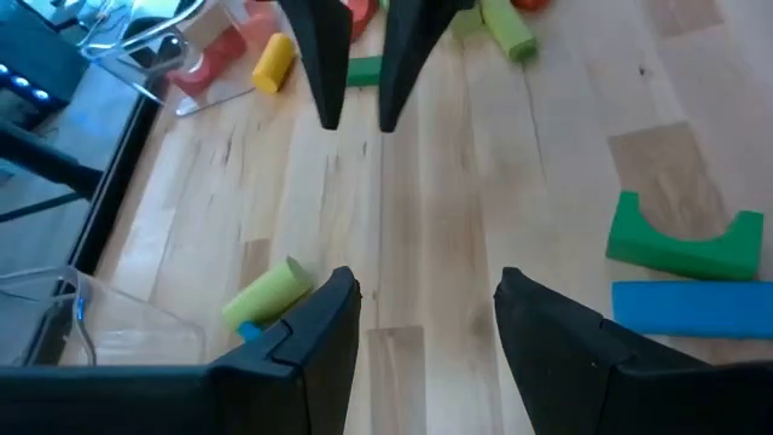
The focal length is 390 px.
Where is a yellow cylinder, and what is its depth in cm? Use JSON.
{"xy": [278, 56], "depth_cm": 42.0}
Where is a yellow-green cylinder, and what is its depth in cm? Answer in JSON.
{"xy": [280, 285], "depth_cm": 27.6}
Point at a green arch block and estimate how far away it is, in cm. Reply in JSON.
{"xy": [720, 257], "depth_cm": 18.1}
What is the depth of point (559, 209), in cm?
25.1
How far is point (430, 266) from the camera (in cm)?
26.7
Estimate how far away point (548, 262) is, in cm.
23.9
